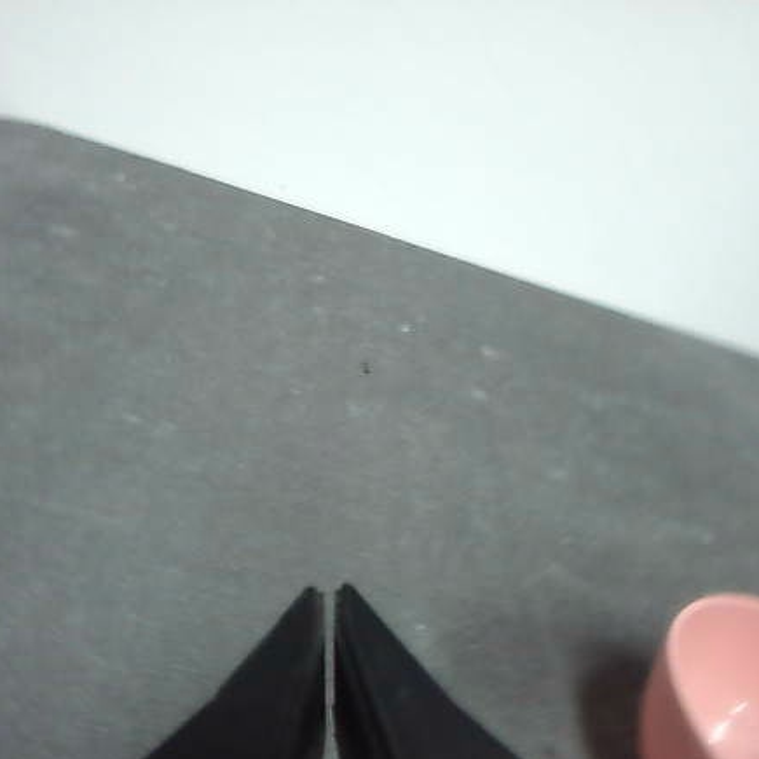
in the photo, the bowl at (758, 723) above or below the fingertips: below
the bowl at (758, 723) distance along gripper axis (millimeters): 133
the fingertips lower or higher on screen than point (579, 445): lower
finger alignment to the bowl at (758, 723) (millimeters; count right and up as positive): (158, -139)
